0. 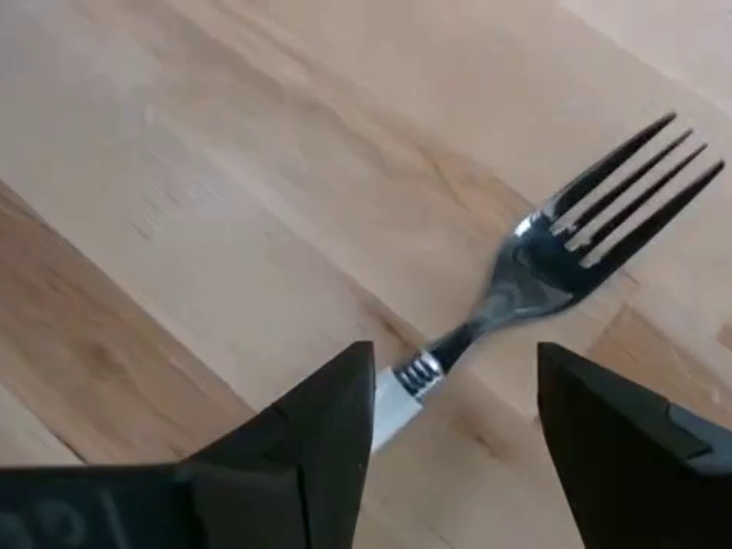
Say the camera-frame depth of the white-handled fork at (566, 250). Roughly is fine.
12 centimetres
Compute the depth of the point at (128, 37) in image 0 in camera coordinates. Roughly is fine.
15 centimetres
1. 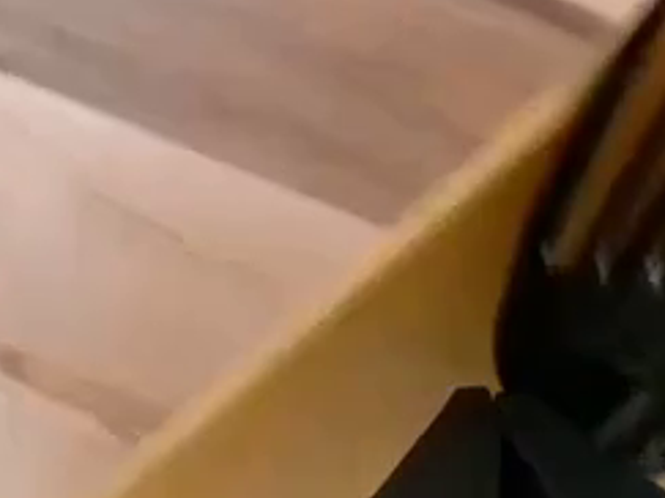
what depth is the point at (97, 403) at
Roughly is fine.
16 centimetres
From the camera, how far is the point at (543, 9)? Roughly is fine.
14 centimetres
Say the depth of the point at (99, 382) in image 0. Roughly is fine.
14 centimetres
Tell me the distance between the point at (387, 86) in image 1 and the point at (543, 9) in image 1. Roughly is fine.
3 centimetres
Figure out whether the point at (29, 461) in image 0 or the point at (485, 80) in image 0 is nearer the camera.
the point at (485, 80) in image 0
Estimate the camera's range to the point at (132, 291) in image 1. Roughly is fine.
15 centimetres
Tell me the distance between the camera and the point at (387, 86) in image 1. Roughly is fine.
14 centimetres
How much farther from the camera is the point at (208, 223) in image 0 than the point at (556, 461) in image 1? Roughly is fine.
6 centimetres
